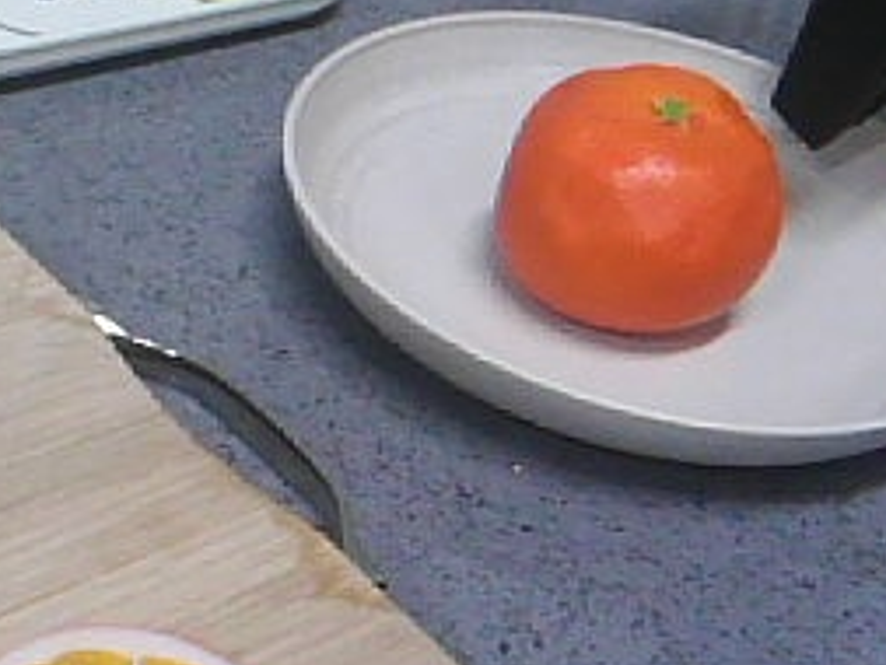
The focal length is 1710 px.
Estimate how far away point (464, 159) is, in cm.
50.0
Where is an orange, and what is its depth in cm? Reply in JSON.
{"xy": [639, 201], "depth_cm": 41.3}
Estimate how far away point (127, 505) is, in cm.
34.4
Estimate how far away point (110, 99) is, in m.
0.493
